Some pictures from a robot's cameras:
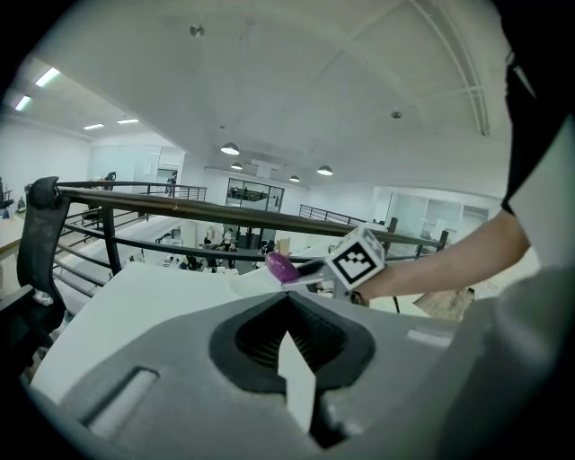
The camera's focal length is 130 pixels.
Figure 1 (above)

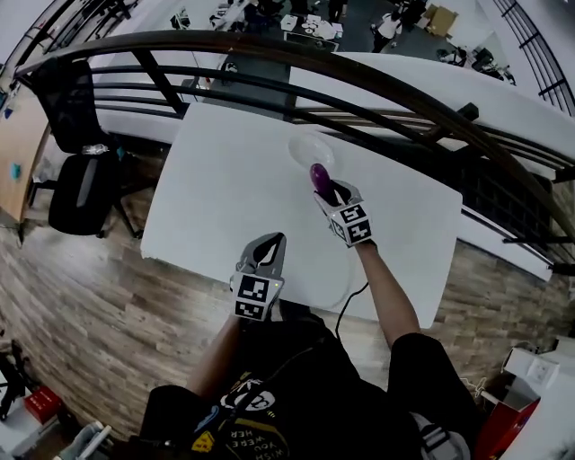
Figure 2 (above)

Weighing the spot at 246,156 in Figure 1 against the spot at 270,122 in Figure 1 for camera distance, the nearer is the spot at 270,122 in Figure 1.
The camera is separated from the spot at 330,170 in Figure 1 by 432 cm.
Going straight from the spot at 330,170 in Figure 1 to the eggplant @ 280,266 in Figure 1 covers 474 cm.
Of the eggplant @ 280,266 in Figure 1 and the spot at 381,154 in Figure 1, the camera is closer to the eggplant @ 280,266 in Figure 1.
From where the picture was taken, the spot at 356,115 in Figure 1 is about 264 cm away.
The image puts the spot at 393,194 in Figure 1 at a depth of 458 cm.
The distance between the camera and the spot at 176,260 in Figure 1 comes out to 429 cm.
